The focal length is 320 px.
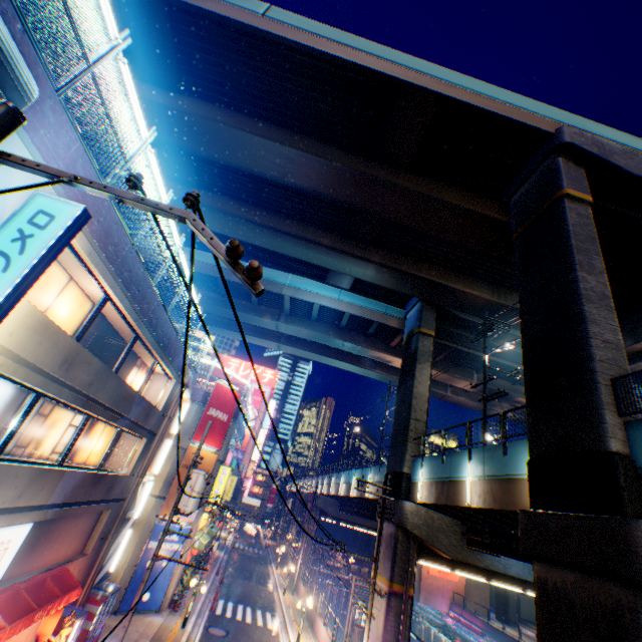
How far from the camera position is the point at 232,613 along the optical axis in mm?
22672

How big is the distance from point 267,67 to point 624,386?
2041 cm

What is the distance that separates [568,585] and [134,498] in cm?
1674

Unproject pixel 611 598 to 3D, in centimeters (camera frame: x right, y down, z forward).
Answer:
(685, 654, 757)

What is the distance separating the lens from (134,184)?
2.99m

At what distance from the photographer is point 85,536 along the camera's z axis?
42.2 ft

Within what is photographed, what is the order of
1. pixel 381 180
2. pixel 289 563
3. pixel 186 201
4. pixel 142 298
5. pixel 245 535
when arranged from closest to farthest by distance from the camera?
pixel 186 201 < pixel 142 298 < pixel 381 180 < pixel 289 563 < pixel 245 535

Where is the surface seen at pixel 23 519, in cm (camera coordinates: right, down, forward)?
(-783, 522, 845)

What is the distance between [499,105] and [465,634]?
4339 centimetres

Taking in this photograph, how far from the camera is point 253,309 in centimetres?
3475

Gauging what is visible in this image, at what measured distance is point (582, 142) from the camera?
49.5 feet

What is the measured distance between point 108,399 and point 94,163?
7.43 metres

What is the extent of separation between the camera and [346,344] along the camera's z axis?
114 feet

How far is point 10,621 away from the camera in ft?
25.9

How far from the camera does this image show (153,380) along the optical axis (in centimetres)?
1658

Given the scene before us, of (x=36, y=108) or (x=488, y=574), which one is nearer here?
(x=36, y=108)

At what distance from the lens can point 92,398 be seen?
9852 mm

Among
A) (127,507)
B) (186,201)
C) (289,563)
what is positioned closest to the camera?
(186,201)

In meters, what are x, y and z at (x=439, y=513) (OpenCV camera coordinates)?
(7.26, 11.73, 19.59)

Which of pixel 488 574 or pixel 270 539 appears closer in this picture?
pixel 488 574

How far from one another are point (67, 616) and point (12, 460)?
8.50m

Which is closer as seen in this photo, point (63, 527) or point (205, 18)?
point (63, 527)

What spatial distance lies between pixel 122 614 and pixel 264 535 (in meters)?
56.3
